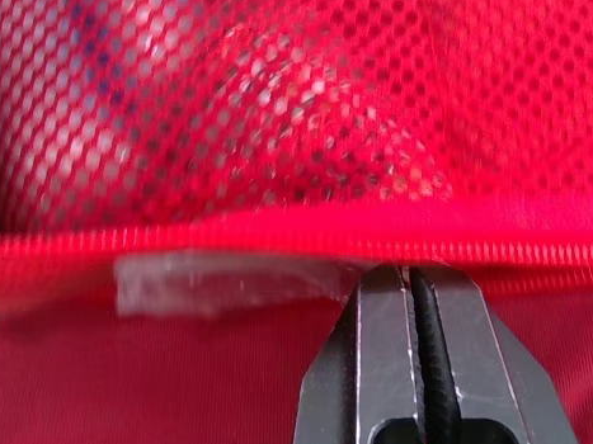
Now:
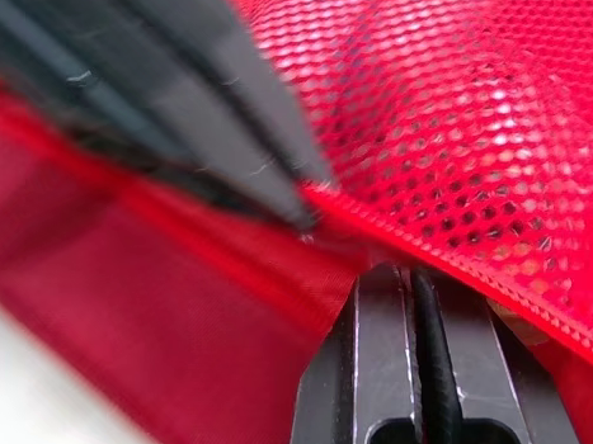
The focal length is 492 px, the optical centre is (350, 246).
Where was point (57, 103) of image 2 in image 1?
out of view
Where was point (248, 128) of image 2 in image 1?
out of view
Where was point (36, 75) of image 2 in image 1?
out of view
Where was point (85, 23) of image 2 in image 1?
out of view
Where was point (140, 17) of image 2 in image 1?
out of view
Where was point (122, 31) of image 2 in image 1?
out of view
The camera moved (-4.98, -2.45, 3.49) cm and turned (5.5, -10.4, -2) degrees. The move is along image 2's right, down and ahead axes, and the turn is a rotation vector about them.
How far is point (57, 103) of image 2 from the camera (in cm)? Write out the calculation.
Match in image 1: out of view, so can't triangulate
Estimated depth ≈ 7.3 cm
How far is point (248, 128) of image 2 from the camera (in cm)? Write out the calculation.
Match in image 1: out of view, so can't triangulate
Estimated depth ≈ 8.2 cm
